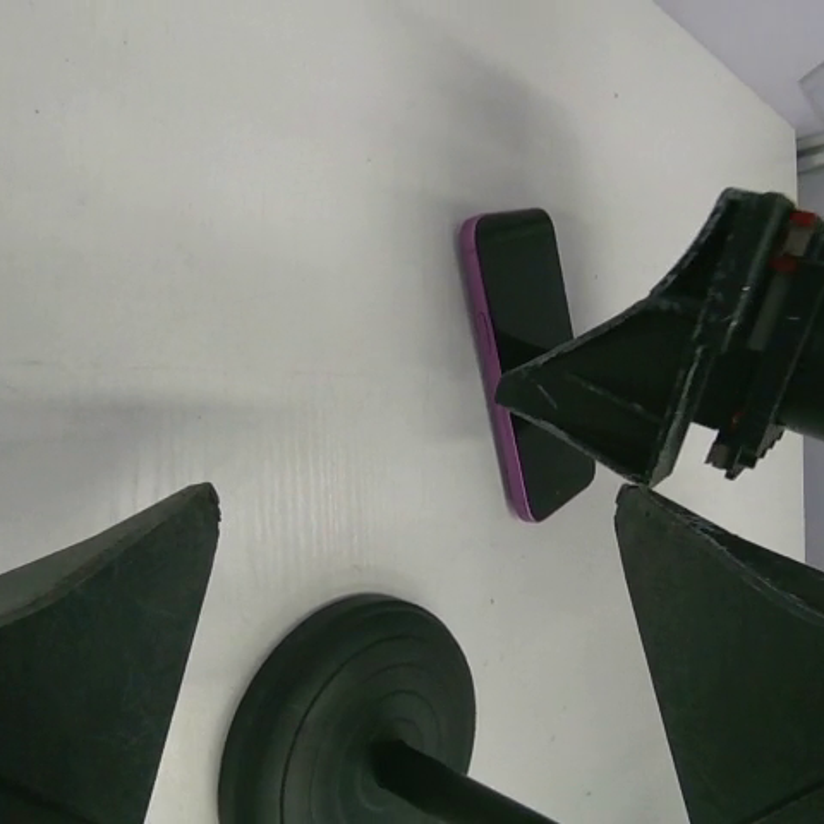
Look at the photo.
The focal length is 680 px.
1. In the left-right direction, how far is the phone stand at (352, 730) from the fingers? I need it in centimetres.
2.3 cm to the left.
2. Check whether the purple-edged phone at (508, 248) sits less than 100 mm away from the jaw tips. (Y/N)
N.
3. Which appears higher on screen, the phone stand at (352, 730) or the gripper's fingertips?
The gripper's fingertips.
